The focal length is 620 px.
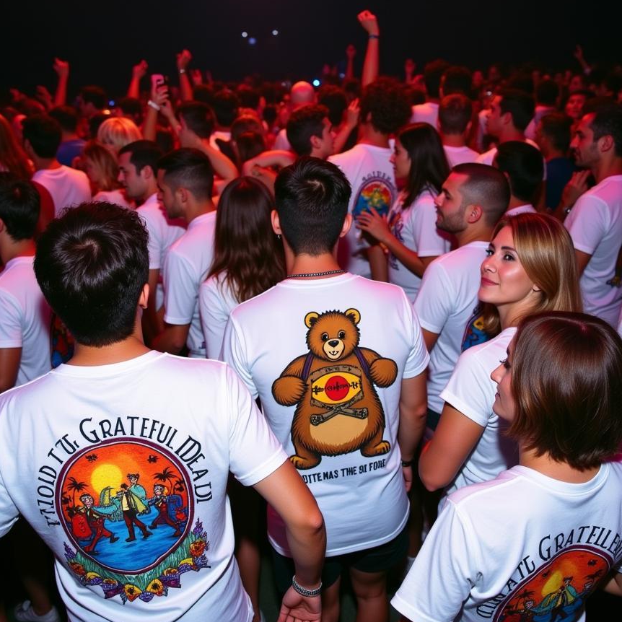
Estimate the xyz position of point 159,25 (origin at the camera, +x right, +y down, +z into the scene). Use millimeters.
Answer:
(-3765, -7067, 15551)

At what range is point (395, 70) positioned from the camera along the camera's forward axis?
1704 centimetres

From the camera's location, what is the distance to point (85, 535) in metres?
1.38

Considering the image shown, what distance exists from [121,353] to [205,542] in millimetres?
502

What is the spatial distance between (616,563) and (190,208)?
2.47 meters

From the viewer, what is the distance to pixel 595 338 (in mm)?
1258

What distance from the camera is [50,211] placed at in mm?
3565

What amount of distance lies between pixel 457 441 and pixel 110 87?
15.8m

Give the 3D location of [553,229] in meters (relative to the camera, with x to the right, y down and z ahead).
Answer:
(0.78, -0.26, 2.01)

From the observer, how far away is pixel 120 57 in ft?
50.1

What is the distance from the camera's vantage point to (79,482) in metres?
1.34

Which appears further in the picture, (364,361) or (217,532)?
(364,361)

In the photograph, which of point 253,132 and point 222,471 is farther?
point 253,132

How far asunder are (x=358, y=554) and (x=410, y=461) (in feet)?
1.39

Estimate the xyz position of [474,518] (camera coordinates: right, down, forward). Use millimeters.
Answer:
(327, 415, 1229)

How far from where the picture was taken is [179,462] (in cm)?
138

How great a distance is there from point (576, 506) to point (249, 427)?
2.36 ft

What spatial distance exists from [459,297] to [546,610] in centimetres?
137

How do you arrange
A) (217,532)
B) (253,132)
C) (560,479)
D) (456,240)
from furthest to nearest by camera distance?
(253,132), (456,240), (217,532), (560,479)

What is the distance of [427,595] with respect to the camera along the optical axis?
1.28m

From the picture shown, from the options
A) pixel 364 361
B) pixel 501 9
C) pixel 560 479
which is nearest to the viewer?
pixel 560 479

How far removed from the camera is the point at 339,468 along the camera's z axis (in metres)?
1.95
